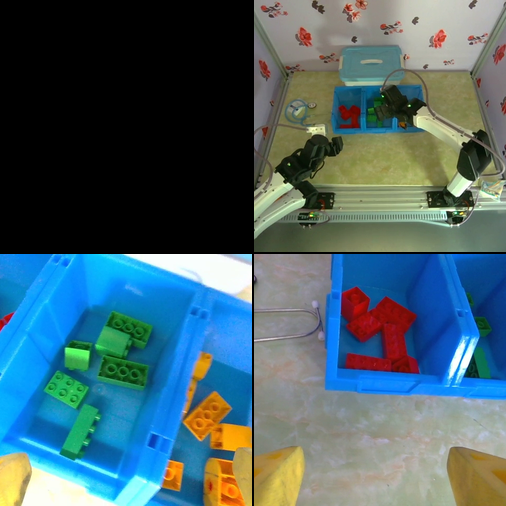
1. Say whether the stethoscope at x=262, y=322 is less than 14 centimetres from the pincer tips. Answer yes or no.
no
